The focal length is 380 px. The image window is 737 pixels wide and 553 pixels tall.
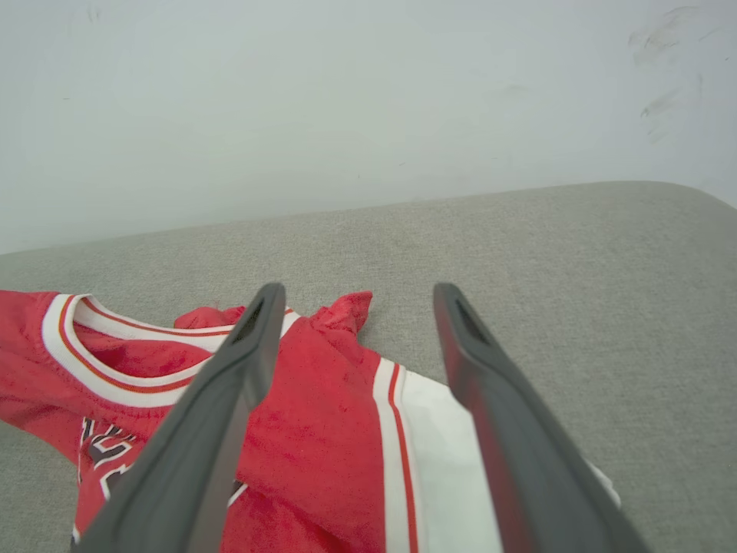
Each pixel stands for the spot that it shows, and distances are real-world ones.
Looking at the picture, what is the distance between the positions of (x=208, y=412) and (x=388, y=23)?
53.9 centimetres

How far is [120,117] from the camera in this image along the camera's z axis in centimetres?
54.8

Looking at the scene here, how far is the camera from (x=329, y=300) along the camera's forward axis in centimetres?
31.2

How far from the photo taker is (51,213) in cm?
65.6

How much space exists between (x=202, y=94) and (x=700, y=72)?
2.285 feet

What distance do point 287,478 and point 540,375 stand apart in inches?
6.42

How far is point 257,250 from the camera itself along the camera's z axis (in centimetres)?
39.8

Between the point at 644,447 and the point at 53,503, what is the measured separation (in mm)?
343

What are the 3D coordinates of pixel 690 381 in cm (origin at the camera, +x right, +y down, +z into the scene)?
(19.5, 6.3, 22.7)

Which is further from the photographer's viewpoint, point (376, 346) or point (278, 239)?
point (278, 239)

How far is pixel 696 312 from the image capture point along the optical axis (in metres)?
0.265

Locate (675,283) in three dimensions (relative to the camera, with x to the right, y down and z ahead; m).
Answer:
(0.234, 0.006, 0.288)

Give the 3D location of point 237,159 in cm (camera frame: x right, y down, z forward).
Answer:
(-20.9, -18.8, 58.7)

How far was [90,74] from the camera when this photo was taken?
51.0 centimetres

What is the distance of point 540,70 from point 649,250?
317 millimetres

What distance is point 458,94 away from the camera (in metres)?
0.527

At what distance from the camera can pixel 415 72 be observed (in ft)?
1.673

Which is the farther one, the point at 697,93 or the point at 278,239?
the point at 697,93

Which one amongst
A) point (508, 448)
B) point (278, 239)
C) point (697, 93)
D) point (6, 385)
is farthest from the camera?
point (697, 93)

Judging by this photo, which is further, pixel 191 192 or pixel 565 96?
pixel 191 192

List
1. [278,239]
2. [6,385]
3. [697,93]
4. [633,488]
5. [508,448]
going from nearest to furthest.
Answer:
[508,448] < [633,488] < [6,385] < [278,239] < [697,93]

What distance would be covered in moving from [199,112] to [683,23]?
0.667 m

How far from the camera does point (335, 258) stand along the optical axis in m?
0.363
